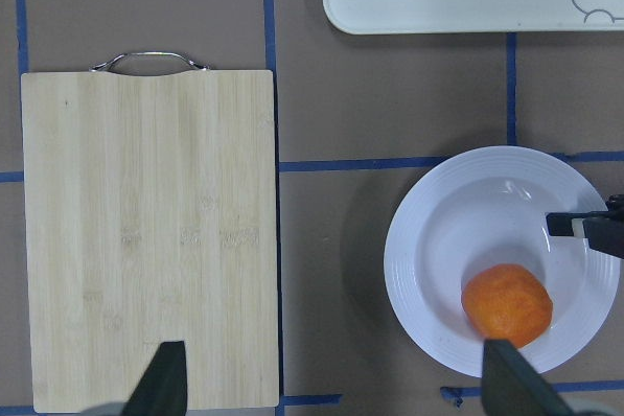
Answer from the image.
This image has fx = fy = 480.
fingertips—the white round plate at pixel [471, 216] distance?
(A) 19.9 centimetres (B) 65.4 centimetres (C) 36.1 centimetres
C
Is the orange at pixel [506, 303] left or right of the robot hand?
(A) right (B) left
A
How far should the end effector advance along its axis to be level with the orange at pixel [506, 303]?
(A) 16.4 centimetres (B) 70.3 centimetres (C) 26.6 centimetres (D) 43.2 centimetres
C
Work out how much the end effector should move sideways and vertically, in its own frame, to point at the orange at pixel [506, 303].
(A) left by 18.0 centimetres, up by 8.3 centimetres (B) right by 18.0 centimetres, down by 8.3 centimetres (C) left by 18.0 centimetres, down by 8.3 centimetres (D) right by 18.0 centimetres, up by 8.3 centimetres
B
